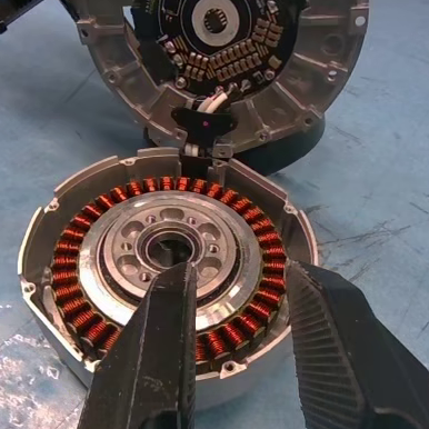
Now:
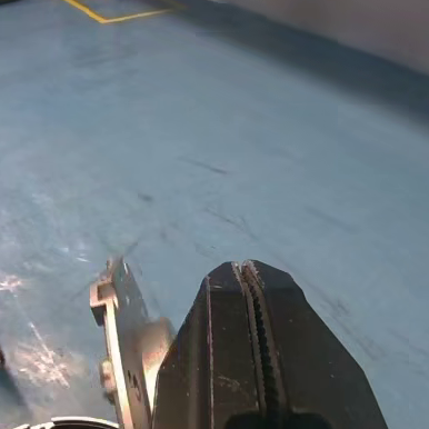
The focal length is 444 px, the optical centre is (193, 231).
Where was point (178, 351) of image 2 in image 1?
on the gripper
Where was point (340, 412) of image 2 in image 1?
on the gripper
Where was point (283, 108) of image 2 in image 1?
out of view
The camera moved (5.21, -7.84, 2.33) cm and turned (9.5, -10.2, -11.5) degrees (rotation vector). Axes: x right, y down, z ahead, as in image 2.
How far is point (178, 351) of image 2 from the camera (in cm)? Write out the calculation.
In image 1: it moves with the camera, so can't triangulate
Depth ~ 6.9 cm
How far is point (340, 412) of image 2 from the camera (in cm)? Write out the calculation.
In image 1: it moves with the camera, so can't triangulate
Depth ~ 6.0 cm
